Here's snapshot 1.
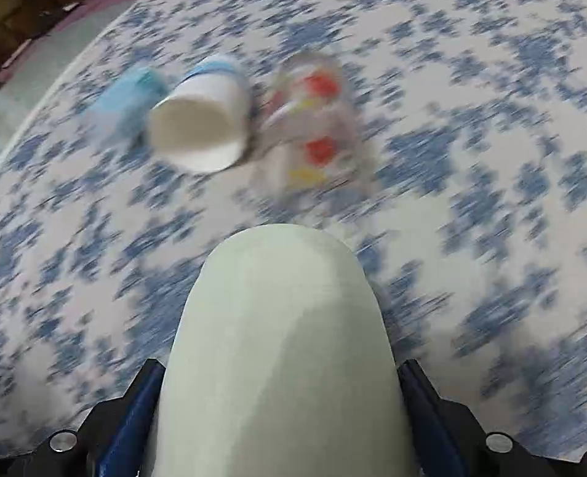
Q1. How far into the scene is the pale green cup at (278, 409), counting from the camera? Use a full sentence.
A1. Looking through the camera, the pale green cup at (278, 409) is about 83 mm away.

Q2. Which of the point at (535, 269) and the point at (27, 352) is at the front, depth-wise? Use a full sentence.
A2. Between the point at (535, 269) and the point at (27, 352), the lens is nearest to the point at (535, 269).

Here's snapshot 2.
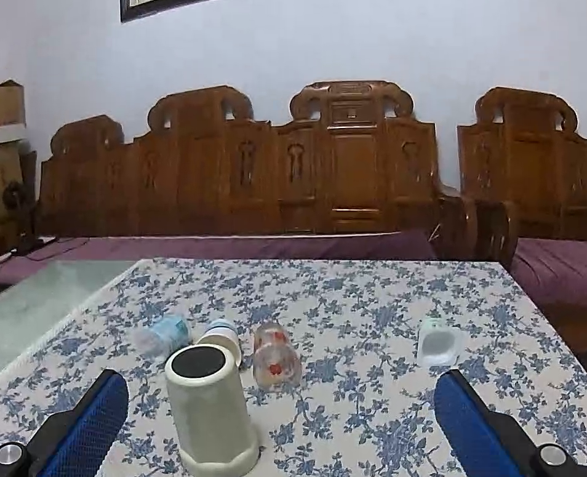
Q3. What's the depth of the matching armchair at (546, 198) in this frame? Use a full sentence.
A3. The matching armchair at (546, 198) appears at a camera distance of 1394 mm.

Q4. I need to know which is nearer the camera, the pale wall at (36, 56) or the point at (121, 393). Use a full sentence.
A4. In this photo, of the pale wall at (36, 56) and the point at (121, 393), the one closer to the camera is the point at (121, 393).

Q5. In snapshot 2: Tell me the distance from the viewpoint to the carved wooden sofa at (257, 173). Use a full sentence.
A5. From where the picture was taken, the carved wooden sofa at (257, 173) is about 1649 mm away.

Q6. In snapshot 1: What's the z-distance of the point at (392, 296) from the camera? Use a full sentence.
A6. The camera sees the point at (392, 296) at a depth of 198 mm.

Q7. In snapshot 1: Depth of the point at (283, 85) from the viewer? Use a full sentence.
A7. From where the picture was taken, the point at (283, 85) is about 228 mm away.

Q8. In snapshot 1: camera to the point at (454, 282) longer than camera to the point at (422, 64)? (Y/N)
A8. N

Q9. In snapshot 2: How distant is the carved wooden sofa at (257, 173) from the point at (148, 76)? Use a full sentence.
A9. A straight line from the point at (148, 76) to the carved wooden sofa at (257, 173) would be 790 mm long.

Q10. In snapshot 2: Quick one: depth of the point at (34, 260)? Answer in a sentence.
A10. The distance between the camera and the point at (34, 260) comes out to 1473 mm.

